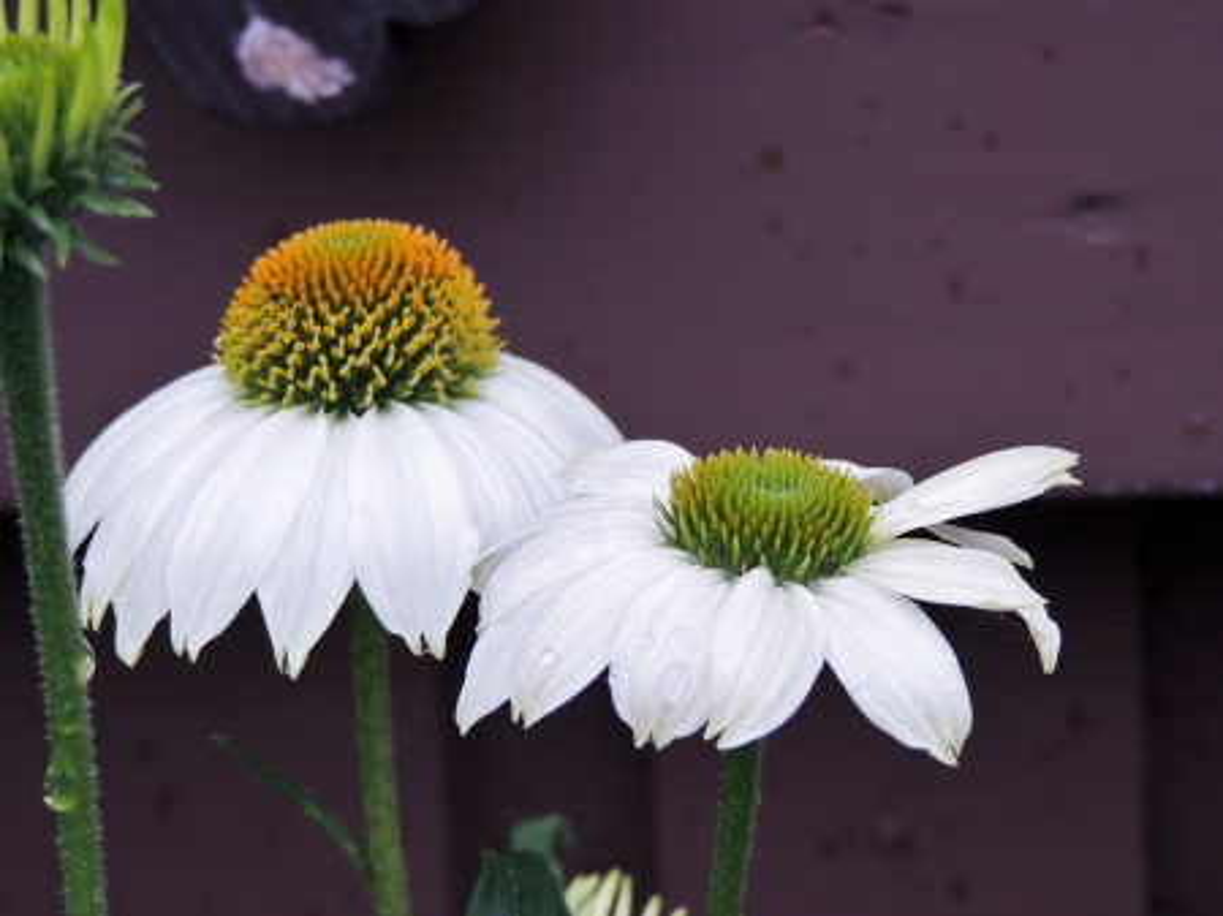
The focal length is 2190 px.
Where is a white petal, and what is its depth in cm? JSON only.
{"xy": [313, 558], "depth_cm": 25.5}
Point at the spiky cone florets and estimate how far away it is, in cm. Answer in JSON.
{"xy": [357, 322], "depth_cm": 28.7}
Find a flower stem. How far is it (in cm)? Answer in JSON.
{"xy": [376, 759], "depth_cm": 27.4}
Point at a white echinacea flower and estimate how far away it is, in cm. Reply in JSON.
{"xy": [751, 591], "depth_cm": 23.0}
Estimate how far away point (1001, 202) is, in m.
0.387
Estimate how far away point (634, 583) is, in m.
0.236
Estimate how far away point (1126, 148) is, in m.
0.380
